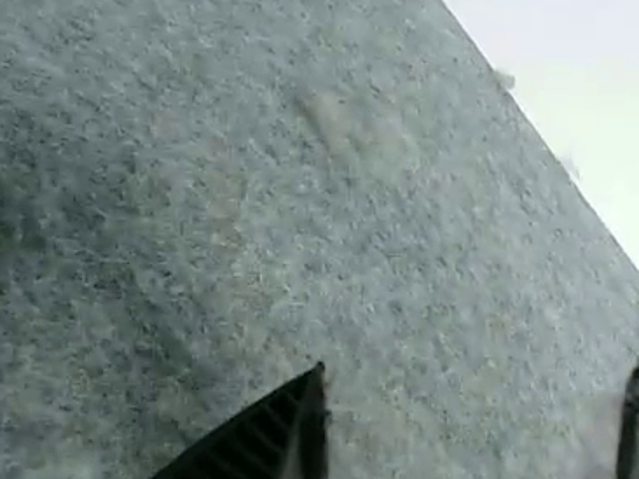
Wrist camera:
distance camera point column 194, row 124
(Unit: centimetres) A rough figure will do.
26
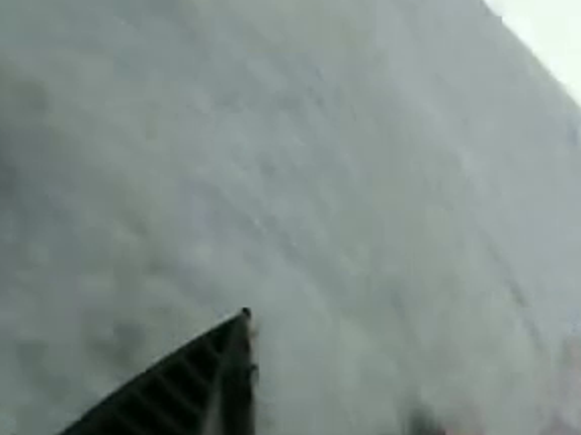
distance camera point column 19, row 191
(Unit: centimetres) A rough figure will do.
22
